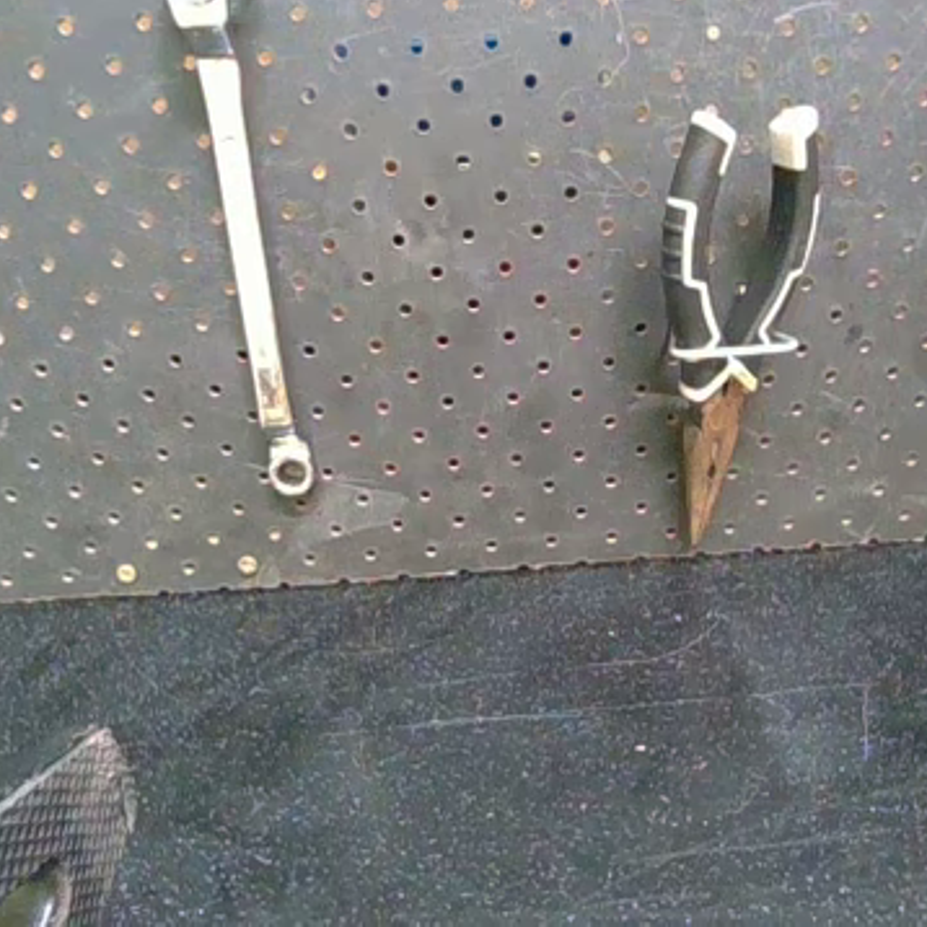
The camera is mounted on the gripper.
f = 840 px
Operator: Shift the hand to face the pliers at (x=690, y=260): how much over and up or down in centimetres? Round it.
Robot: right by 5 centimeters and up by 1 centimeter
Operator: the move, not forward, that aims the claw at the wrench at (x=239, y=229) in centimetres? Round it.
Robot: left by 11 centimeters and up by 1 centimeter
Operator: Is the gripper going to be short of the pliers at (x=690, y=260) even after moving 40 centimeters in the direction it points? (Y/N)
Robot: N
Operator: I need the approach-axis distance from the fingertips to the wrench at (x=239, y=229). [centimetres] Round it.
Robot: about 24 centimeters
